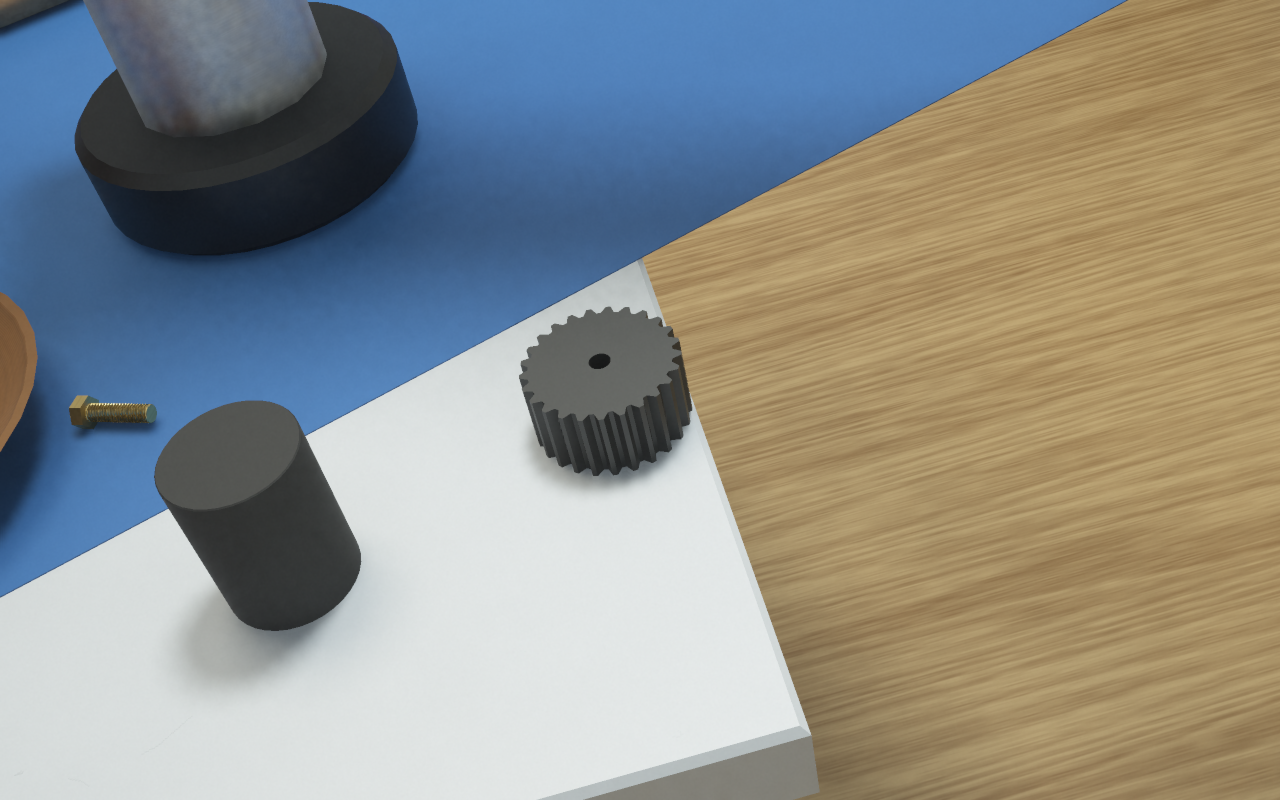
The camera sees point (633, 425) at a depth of 362 millimetres.
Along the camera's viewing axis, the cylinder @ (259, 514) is 322 millimetres out.
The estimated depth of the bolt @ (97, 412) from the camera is 415 millimetres.
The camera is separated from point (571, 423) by 361 millimetres.
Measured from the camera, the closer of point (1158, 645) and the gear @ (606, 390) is the gear @ (606, 390).
